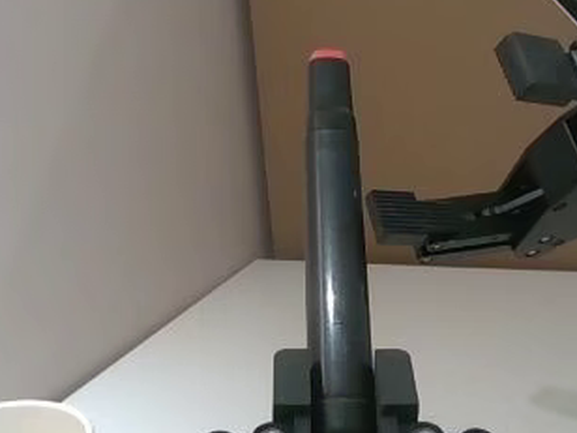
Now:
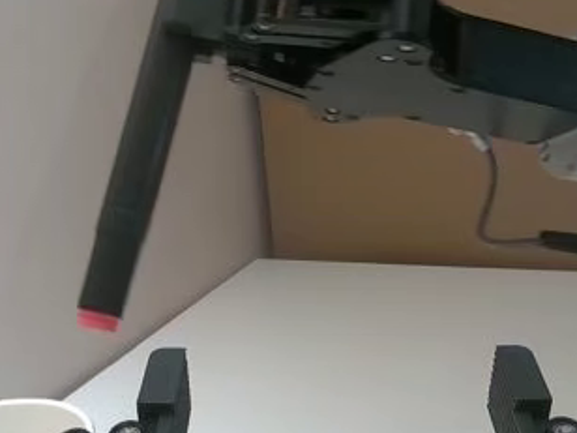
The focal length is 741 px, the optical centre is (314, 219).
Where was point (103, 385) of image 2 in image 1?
[103, 386]
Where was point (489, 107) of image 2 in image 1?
moved
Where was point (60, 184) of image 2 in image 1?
[60, 186]
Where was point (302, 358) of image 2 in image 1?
hidden
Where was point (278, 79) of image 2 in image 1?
moved
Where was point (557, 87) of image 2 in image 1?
moved
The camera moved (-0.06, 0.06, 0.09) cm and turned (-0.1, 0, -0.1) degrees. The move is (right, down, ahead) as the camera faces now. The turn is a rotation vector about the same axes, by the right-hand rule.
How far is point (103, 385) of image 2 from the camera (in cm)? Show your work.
In image 1: (103, 386)
Lens distortion: small
Without the rotation = (103, 386) rotated by (0.1, 0, 0.1) degrees = (103, 384)
Disparity in y = 384 - 385 = -1 px, too small to triangulate
Depth ≈ 58.2 cm
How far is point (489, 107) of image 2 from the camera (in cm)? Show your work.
In image 1: it moved, so can't triangulate
Depth ≈ 25.2 cm
